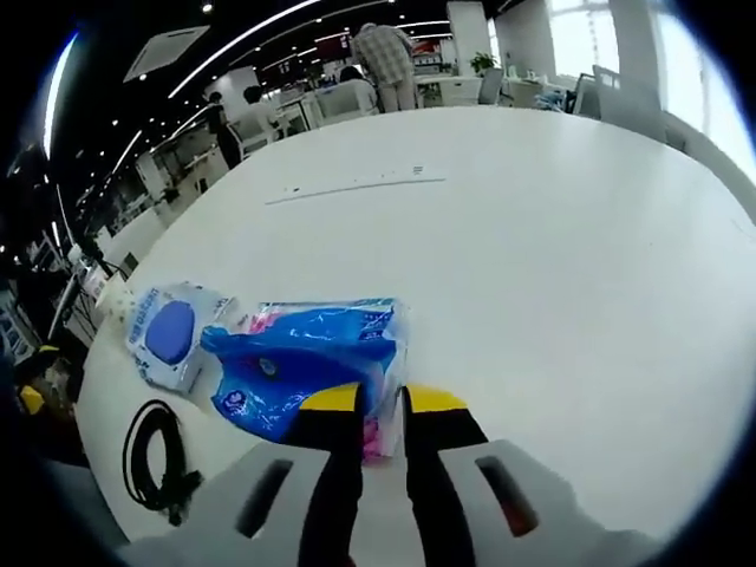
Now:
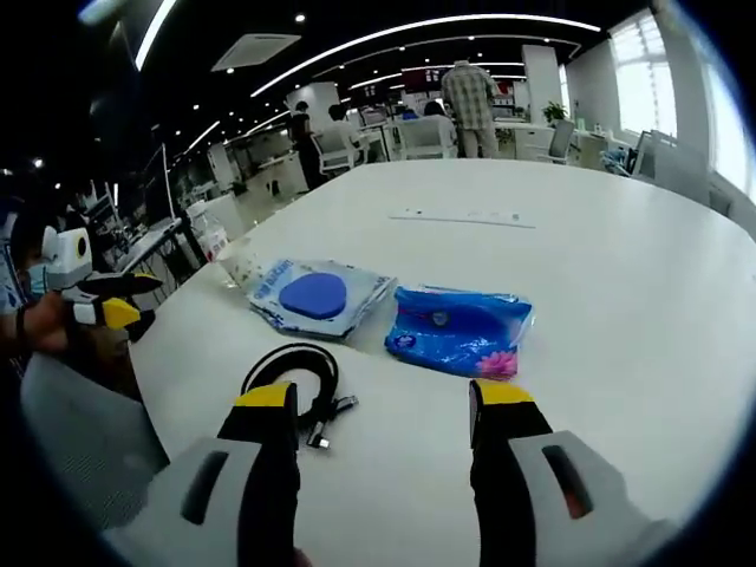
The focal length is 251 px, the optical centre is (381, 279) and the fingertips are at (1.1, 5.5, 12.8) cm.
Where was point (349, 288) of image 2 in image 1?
[196, 318]
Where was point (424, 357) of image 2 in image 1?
[255, 421]
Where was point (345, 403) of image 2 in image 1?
[194, 480]
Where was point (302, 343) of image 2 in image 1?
[156, 399]
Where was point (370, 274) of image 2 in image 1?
[213, 295]
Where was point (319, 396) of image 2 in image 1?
[167, 469]
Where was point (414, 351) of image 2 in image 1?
[245, 413]
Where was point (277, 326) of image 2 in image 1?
[143, 377]
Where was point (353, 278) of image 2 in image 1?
[200, 302]
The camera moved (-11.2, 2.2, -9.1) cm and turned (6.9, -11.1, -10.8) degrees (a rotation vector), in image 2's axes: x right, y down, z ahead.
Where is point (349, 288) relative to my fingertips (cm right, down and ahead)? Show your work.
Match in image 1: (196, 318)
Lens distortion: too large to triangulate
Estimated depth ≈ 31.8 cm
Right of the camera ≈ -4.2 cm
Down from the camera ≈ 1.2 cm
Offset = (right, down, depth) - fingertips = (-4.2, 1.2, 31.8) - (1.1, 5.5, 12.8) = (-5.3, -4.3, 19.0) cm
Would the fingertips close on that exact spot? no
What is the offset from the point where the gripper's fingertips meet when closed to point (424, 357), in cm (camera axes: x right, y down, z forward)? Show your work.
Match in image 1: (255, 421)
Lens distortion: too large to triangulate
Estimated depth ≈ 21.5 cm
Right of the camera ≈ 3.8 cm
Down from the camera ≈ 7.0 cm
Offset = (right, down, depth) - fingertips = (3.8, 7.0, 21.5) - (1.1, 5.5, 12.8) = (2.7, 1.5, 8.7) cm
Would the fingertips close on that exact spot? no
